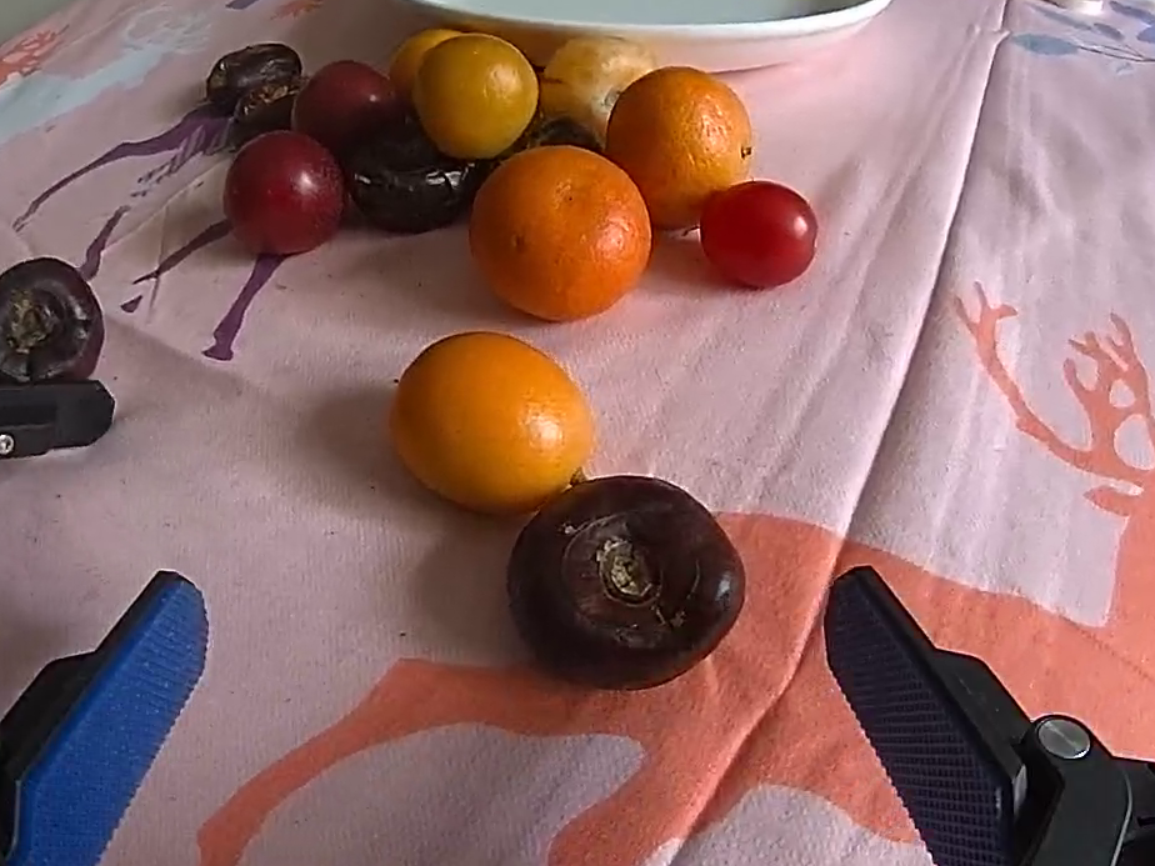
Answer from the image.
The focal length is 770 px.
1. In Hebrew reading order, which of the red tomato at [760, 234] or the small orange at [559, 223] would be read first?
The red tomato
2. If this photo were flipped horizontally, left to right, would the small orange at [559, 223] be on the right or left side of the red tomato at [760, 234]?
Right
